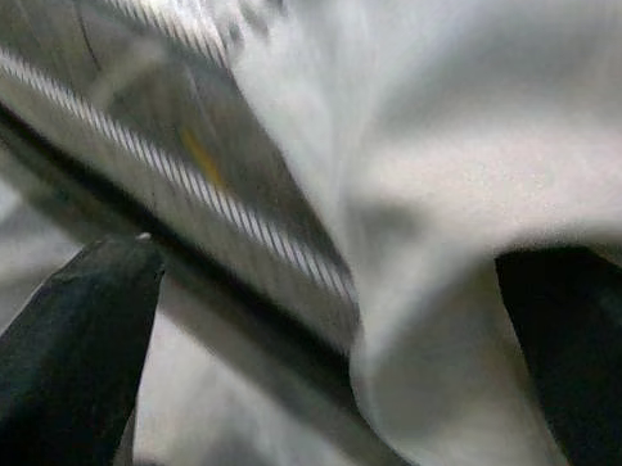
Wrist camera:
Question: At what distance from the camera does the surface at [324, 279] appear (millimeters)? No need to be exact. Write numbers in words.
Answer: Two hundred thirty-one millimetres

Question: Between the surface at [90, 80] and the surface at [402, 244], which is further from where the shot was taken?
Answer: The surface at [90, 80]

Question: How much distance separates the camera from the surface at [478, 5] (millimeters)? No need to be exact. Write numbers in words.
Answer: Seventy millimetres

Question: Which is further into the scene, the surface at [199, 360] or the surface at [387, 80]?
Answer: The surface at [199, 360]

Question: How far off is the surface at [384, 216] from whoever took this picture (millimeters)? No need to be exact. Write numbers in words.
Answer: Eighty-six millimetres

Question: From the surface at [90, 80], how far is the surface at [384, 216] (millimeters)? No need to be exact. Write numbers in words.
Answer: Two hundred thirty-one millimetres

